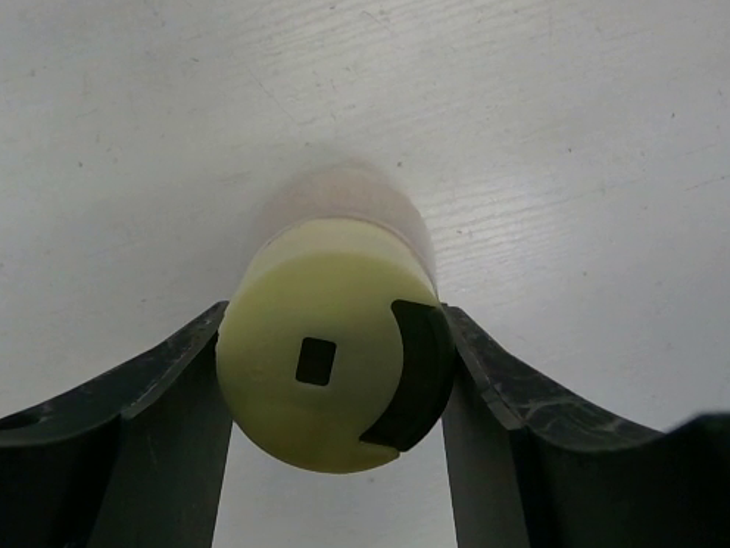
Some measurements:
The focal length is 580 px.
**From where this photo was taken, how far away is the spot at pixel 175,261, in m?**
0.221 metres.

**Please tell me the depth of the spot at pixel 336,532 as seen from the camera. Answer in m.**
0.259 metres.

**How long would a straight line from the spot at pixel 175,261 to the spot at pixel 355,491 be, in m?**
0.125 metres.

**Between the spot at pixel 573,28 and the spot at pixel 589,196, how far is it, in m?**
0.062 metres.

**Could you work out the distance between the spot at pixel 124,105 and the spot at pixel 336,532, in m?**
0.198 metres.

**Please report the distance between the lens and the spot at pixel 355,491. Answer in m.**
0.254 metres.

